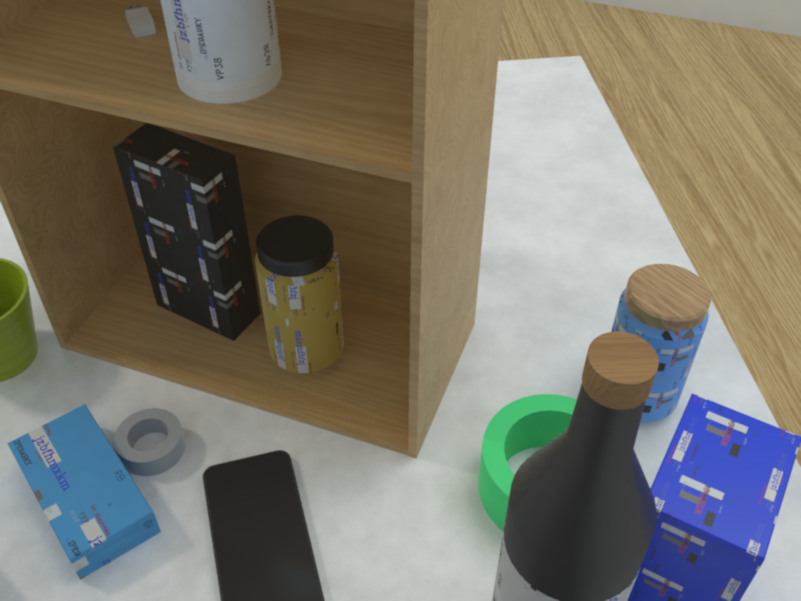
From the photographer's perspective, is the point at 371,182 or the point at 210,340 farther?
the point at 210,340

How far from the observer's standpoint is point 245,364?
29.71 inches

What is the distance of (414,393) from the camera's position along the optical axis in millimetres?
637

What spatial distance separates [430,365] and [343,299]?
0.183m

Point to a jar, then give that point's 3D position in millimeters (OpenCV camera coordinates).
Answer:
[300, 293], at (-77, -6, 672)

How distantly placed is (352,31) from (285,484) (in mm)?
340

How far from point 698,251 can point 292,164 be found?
5.488 feet

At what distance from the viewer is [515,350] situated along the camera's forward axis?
0.775 meters

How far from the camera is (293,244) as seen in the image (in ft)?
2.199

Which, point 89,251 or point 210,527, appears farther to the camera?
point 89,251

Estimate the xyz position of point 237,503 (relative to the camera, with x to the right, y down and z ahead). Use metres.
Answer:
(-0.123, 0.153, 0.655)

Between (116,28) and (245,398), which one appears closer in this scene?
(116,28)

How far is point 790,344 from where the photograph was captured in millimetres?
1967

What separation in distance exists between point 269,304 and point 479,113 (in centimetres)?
22.8

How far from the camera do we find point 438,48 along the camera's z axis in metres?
0.459

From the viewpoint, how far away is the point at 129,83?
567 mm

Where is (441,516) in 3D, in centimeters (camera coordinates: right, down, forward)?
(3.1, 16.3, 65.7)

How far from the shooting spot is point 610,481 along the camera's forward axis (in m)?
0.407
